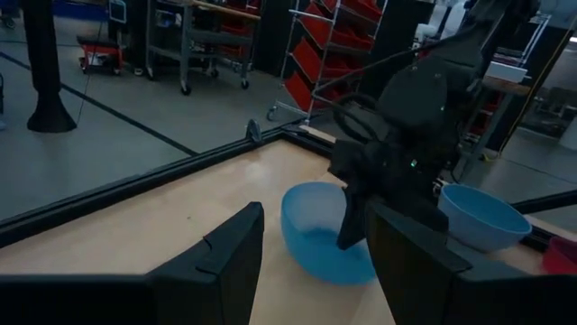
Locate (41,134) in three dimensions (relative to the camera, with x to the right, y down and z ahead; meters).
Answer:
(-1.678, -0.205, 1.947)

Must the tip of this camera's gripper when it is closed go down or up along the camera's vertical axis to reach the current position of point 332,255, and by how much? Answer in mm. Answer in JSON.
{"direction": "down", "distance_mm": 85}

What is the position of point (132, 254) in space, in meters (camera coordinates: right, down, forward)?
(-0.189, 0.106, 0.348)

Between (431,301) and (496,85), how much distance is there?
268.1 centimetres

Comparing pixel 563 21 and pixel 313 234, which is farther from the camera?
pixel 563 21

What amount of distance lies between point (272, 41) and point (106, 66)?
221.1 cm

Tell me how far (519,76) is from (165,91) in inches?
131.29

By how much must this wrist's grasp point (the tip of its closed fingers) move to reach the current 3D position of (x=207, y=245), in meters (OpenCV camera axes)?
(-0.030, 0.000, -0.039)

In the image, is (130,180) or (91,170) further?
(91,170)

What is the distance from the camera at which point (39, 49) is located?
1.828 meters

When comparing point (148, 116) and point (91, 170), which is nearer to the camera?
point (91, 170)

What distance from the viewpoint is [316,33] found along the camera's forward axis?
2778mm

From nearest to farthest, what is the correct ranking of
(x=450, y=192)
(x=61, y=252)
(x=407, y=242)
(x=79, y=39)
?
1. (x=407, y=242)
2. (x=61, y=252)
3. (x=450, y=192)
4. (x=79, y=39)

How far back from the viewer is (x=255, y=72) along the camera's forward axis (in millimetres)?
5009

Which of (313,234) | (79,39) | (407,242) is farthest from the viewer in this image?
(79,39)

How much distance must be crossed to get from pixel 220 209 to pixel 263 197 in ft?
0.291

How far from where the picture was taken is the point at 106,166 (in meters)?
1.803

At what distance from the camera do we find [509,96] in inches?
89.65

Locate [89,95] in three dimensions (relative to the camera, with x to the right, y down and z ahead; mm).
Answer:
(-1898, -662, 2729)

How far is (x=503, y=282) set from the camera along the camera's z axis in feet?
0.158

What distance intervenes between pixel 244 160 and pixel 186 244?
0.278 metres

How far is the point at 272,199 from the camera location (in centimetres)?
52.3

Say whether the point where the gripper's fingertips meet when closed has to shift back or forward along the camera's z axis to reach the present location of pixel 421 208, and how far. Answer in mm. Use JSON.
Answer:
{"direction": "forward", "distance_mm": 189}

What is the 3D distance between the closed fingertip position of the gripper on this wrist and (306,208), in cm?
32.3

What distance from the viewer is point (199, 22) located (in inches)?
138.43

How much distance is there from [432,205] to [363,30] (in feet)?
10.990

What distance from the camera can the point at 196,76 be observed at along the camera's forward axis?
4.225m
